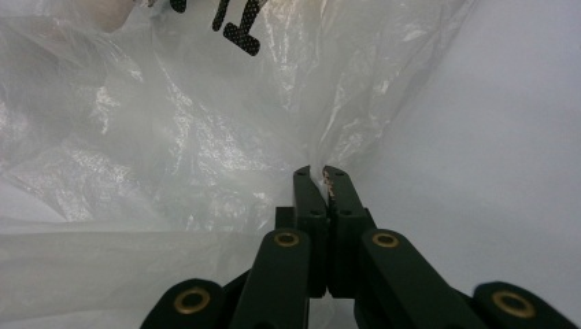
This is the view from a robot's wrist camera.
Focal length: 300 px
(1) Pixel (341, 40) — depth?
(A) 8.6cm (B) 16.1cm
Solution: (B) 16.1cm
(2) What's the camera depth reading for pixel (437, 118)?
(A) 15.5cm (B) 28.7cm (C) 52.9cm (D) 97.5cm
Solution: (A) 15.5cm
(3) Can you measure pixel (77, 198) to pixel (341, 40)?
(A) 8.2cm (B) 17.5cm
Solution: (B) 17.5cm
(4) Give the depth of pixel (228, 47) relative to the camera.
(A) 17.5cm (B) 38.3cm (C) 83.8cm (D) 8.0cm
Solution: (A) 17.5cm
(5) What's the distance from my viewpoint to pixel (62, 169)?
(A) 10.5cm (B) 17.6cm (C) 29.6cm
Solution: (B) 17.6cm
